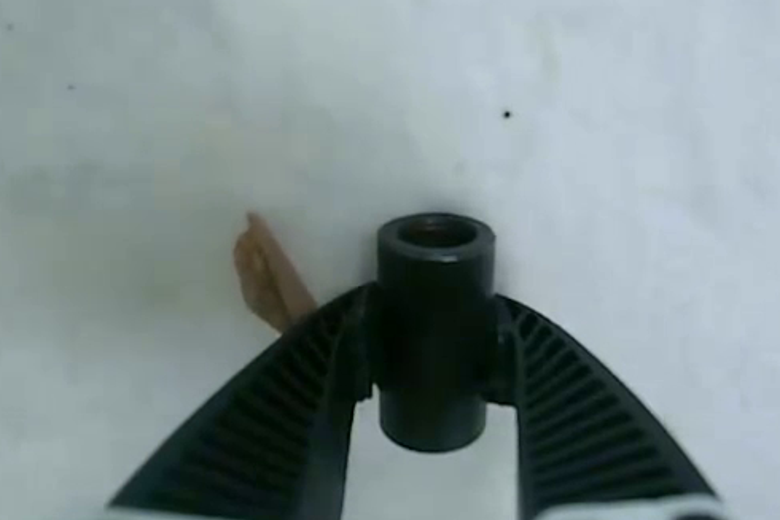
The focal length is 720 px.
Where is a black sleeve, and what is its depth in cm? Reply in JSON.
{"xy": [435, 304], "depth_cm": 10.5}
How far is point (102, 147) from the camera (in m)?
0.11
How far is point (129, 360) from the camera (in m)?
0.12
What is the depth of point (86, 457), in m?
0.13
